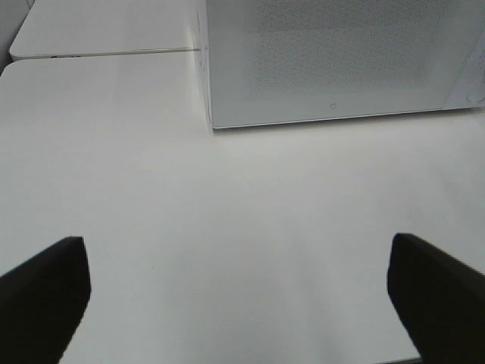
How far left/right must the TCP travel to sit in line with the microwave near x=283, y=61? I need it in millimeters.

It's 56 millimeters right.

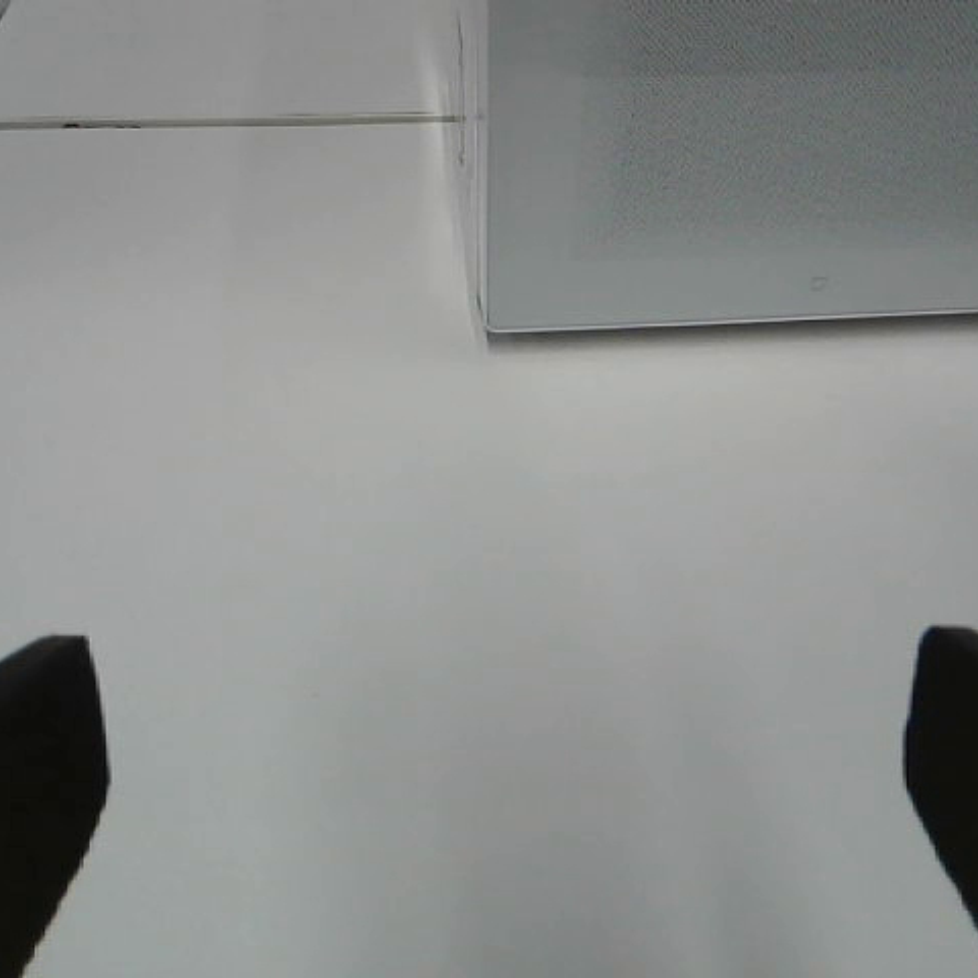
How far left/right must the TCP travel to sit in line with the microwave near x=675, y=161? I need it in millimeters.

It's 75 millimeters right.

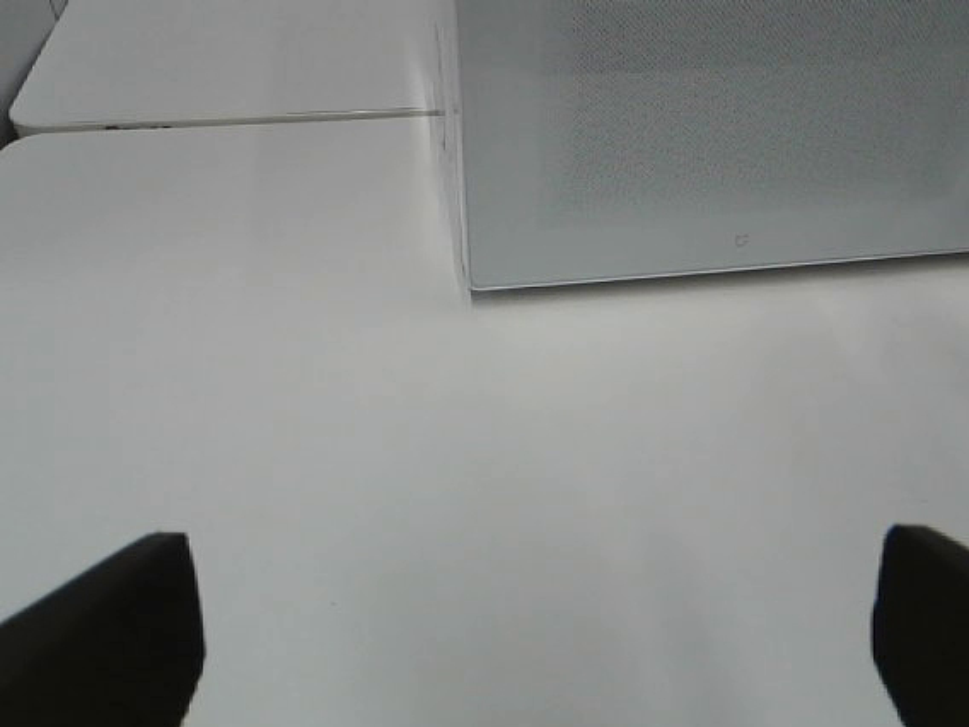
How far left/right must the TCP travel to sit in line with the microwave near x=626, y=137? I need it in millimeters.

It's 48 millimeters right.

